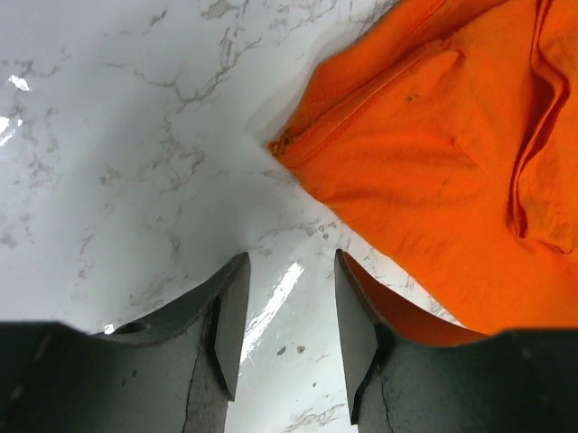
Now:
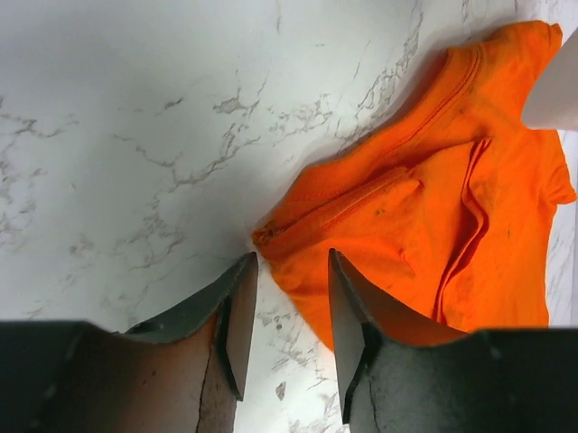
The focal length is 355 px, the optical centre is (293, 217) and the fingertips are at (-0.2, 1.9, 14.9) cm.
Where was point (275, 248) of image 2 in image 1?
[294, 156]
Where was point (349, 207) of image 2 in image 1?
[370, 97]
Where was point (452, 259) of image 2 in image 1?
[526, 140]
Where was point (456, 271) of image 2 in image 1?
[532, 153]
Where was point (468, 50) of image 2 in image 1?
out of view
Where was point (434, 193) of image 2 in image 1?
[486, 64]
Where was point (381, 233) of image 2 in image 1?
[420, 122]
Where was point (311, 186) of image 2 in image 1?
[325, 83]
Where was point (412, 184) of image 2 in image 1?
[448, 57]
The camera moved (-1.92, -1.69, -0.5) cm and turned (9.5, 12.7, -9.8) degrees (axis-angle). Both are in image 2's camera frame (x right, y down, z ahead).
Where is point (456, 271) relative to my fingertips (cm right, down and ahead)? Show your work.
In image 1: (532, 153)
Lens distortion: small
Without the rotation = (532, 153) rotated by (-9.5, -12.7, 9.8) degrees = (432, 247)
Shift in x = 432 - 456 = -24 px
Pixels from centre = 432 - 293 = 139 px
Depth = (focal length × move right - pixels from centre × move ahead) / shift = (355 × (-1.92) - 139 × (-0.5)) / (-24) = (-681.6 - (-69.5)) / (-24) = -612.1 / (-24) = 25.5 cm
Right of the camera = (x - centre x) × depth / focal length = (456 - 293) × 25.5 / 355 = 11.7 cm
Down from the camera = (y - centre y) × depth / focal length = (271 - 217) × 25.5 / 355 = 3.9 cm
From the fingertips = (right, down, depth) - fingertips = (11.7, 3.9, 25.5) - (-0.2, 1.9, 14.9) = (11.9, 2.0, 10.6) cm
Between the fingers? no
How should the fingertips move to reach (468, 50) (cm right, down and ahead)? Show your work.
In image 1: out of view, so can't triangulate
Depth ≈ 20.8 cm
Right of the camera ≈ 10.4 cm
Down from the camera ≈ -9.9 cm
From the fingertips = (right, down, depth) - fingertips = (10.4, -9.9, 20.8) - (-0.2, 1.9, 14.9) = (10.6, -11.8, 5.9) cm
Between the fingers? no
